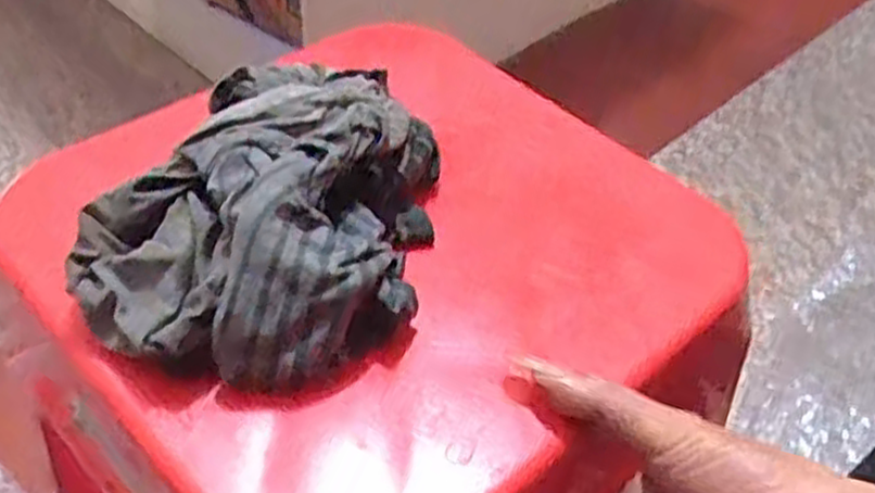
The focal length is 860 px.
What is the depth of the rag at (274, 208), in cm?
40.6
